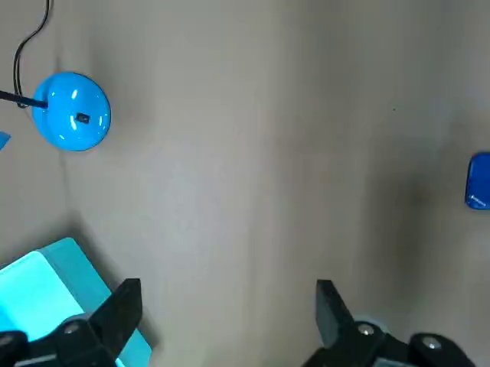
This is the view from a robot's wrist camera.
Quick sanity check: is the screw @ (x=431, y=342) closer than 0.14 m to the end effector tips? Yes or no?

yes

